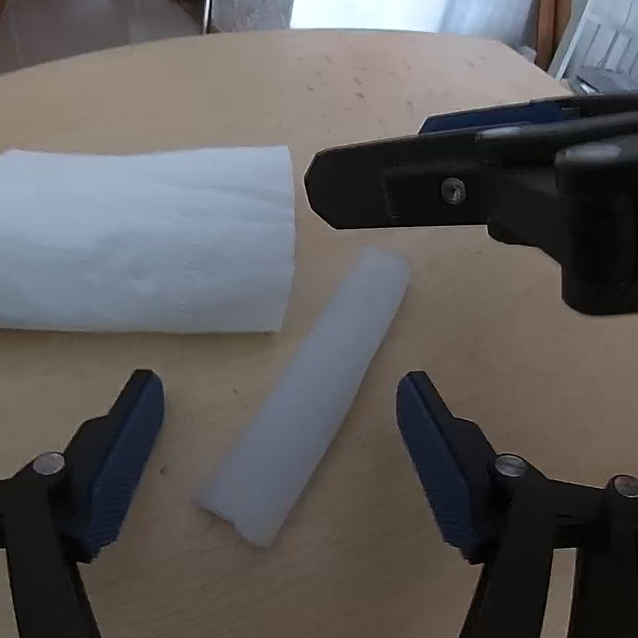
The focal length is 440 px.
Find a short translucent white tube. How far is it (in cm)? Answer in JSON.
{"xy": [312, 402], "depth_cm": 11.9}
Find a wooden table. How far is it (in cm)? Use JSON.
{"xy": [418, 91], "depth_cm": 27.2}
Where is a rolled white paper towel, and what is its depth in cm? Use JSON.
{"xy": [113, 238], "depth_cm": 11.7}
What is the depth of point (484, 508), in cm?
6.5
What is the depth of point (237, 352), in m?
0.135
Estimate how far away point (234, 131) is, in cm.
21.1
